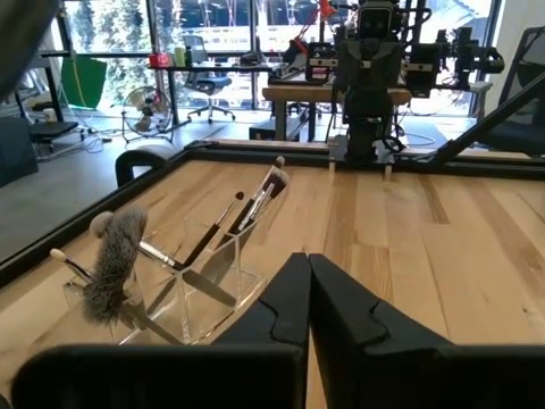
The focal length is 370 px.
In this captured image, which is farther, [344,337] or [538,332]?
[538,332]

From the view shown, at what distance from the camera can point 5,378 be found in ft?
0.934

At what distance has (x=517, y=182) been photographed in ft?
2.134

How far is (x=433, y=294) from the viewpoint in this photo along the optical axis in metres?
0.369

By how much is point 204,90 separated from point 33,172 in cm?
185.8

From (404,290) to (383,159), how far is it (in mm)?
385

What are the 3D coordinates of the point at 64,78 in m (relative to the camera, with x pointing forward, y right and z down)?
(4.224, -2.392, -1.440)

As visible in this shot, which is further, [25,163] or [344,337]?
[25,163]

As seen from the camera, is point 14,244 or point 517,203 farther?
point 14,244

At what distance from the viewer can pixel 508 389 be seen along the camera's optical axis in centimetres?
3.6

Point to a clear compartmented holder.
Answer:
(208, 283)

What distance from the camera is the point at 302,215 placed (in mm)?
542

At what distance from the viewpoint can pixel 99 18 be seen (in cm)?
416.1

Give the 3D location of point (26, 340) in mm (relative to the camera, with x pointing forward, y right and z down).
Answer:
(321, -216, 119)

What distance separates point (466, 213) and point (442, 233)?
0.290 ft

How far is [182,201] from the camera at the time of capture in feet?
1.941

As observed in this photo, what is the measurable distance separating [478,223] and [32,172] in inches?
142.91

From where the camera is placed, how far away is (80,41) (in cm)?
428.3
